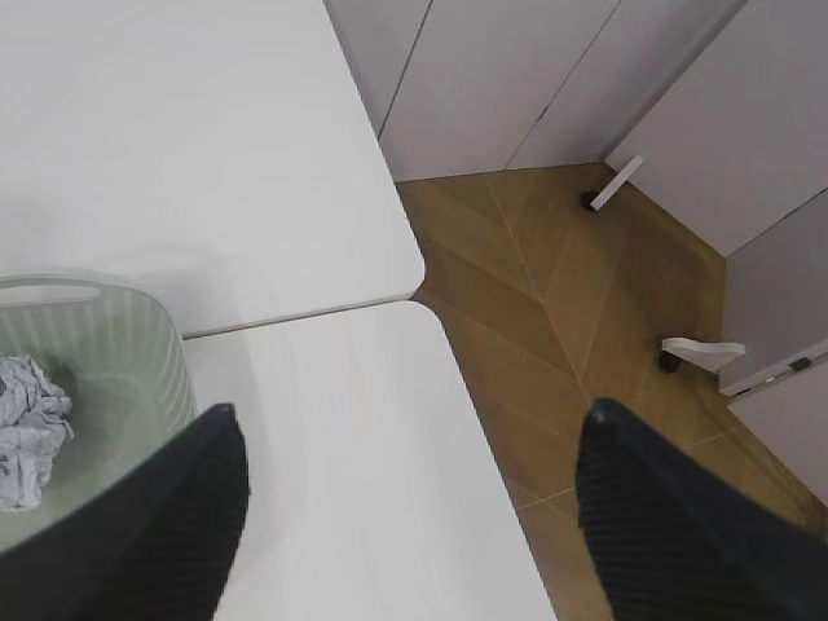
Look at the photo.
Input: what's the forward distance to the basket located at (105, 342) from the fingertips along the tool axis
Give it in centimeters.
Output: About 25.9cm.
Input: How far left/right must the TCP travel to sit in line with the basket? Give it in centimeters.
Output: For the basket: 18.8cm left.
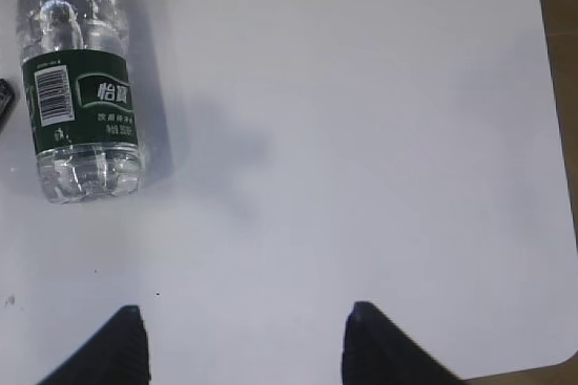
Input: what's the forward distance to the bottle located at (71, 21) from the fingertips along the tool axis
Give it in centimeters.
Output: About 21.8cm.
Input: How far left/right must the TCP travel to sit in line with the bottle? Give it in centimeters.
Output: For the bottle: 9.3cm left.
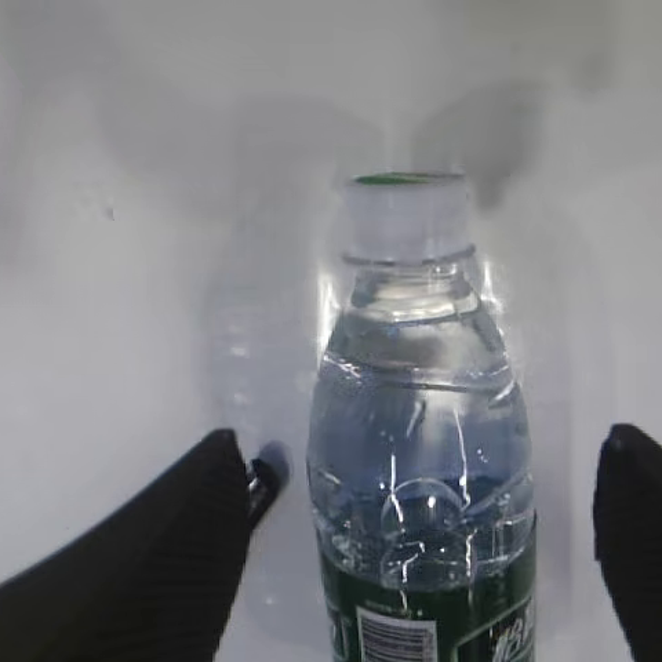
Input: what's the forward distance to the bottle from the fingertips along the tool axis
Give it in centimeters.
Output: About 2.7cm.
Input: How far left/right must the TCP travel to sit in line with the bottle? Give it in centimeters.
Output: For the bottle: 0.1cm right.
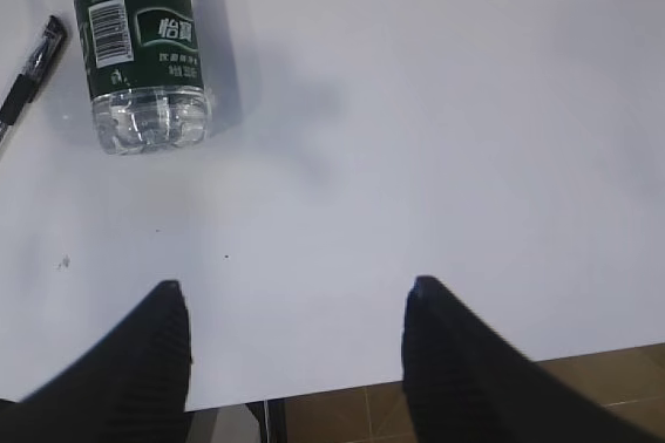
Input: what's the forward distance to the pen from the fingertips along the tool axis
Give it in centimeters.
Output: About 24.0cm.
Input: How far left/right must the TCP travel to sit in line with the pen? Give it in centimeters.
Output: For the pen: 14.1cm left.
